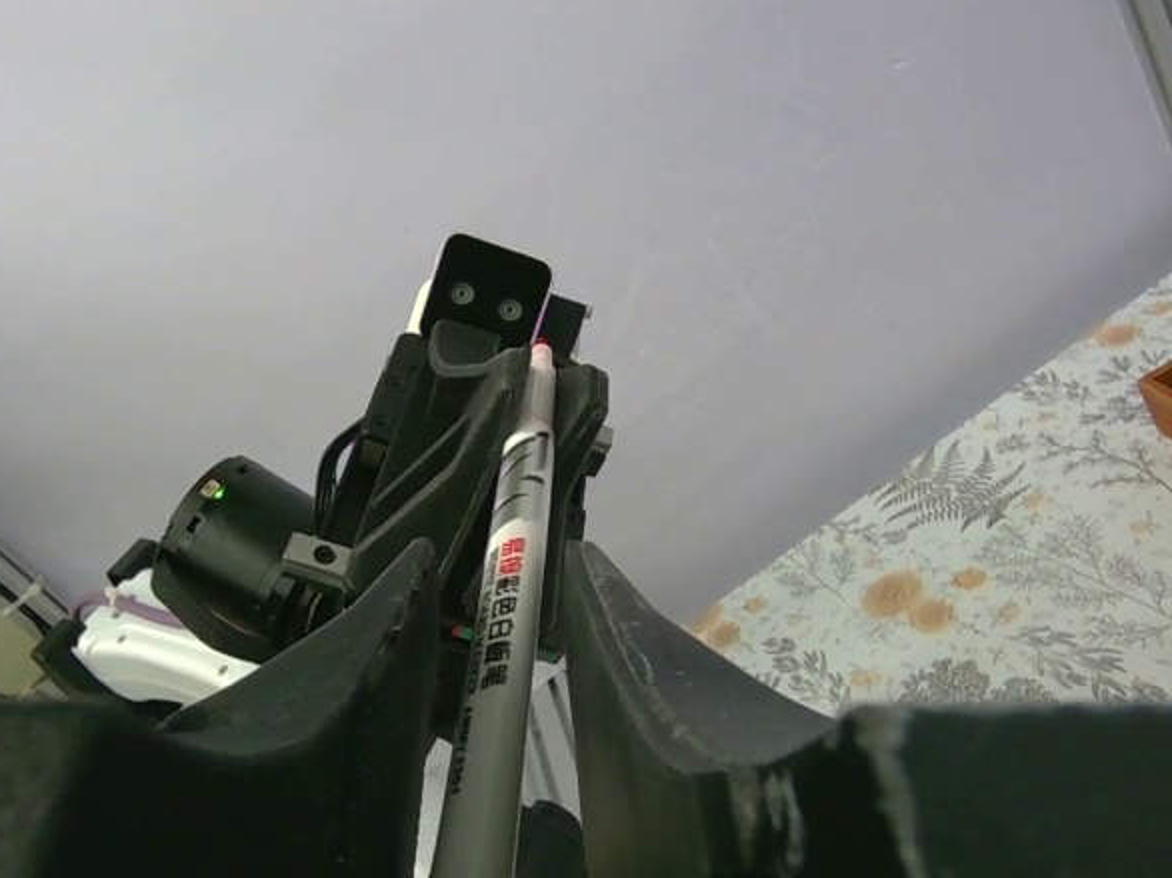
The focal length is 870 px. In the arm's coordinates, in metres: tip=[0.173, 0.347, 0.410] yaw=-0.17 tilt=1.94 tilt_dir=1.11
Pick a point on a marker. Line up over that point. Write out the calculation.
Marker: at (485, 767)
Spot straight below the gripper: (503, 562)
Error right in the image ≈ -0.006 m
Error up in the image ≈ -0.040 m
Image right, in the arm's axes = (cos(yaw), sin(yaw)) = (cos(-0.17), sin(-0.17)) = (0.986, -0.169)
Image up, in the arm's axes = (-sin(yaw), cos(yaw)) = (0.169, 0.986)
Move = error right × image right + error up × image up = -0.006 × (0.986, -0.169) + (-0.040) × (0.169, 0.986) = (-0.013, -0.038) m
Goal = tip + move = (0.173, 0.347) + (-0.013, -0.038) = (0.160, 0.309) m
Length of the move = √((-0.013)² + (-0.038)²) = 0.040 m
Lined up before the move (within 0.02 m)? 0.040 ≥ 0.02, so no
